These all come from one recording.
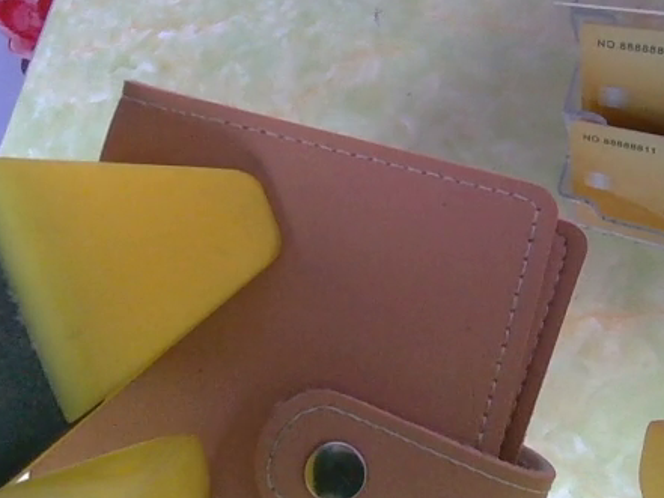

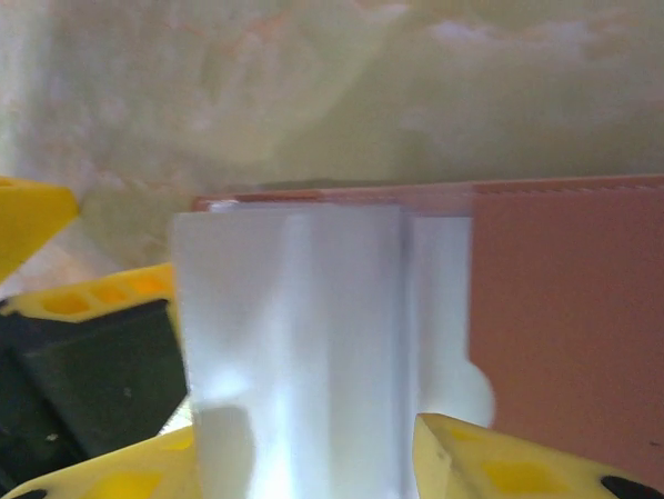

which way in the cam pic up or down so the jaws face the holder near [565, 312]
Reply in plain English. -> Move up in the image.
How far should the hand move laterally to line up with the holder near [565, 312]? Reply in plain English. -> Should be 5.2 centimetres to the right.
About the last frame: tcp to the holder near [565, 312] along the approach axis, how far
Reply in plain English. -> About 1.0 centimetres, forward only.
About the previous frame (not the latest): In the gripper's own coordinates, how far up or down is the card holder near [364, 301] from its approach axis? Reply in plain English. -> A correction of 2.0 centimetres up.
